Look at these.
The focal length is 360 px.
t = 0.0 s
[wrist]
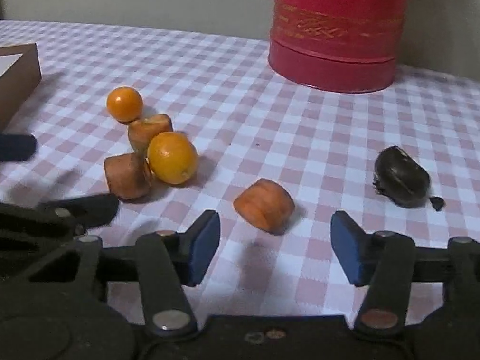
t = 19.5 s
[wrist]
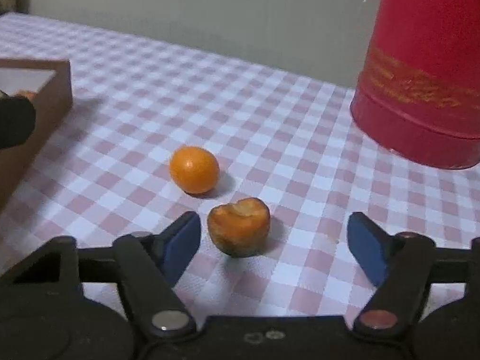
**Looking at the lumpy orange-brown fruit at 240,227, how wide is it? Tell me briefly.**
About 1.4 inches across.

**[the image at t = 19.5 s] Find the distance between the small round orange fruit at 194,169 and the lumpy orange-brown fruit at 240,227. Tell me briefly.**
About 2.1 inches apart.

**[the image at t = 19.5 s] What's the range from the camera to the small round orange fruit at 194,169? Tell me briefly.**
8.6 inches from the camera.

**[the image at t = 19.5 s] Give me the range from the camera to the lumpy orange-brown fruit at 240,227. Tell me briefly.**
7.2 inches from the camera.

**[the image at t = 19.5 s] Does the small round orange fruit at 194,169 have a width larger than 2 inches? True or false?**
false

